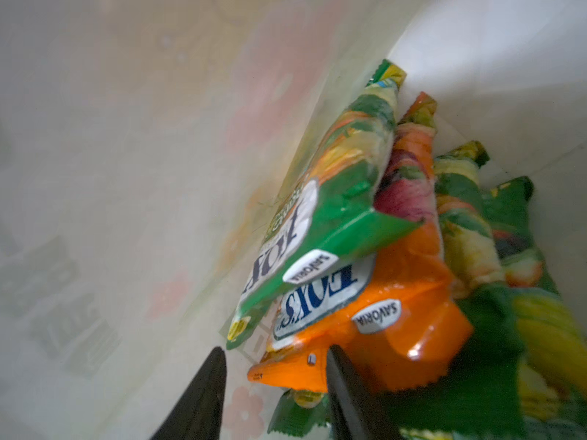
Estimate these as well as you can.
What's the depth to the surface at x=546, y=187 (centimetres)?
The camera is 14.2 cm from the surface at x=546, y=187.

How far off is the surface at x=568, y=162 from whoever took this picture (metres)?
Depth: 0.134 m.

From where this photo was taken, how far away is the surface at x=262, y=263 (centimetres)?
It's roughly 14.0 cm from the lens.

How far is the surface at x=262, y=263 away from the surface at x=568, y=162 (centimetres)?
Approximately 16.4 cm.

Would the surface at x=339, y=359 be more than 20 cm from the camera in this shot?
No.

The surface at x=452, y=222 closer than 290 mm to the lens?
Yes.

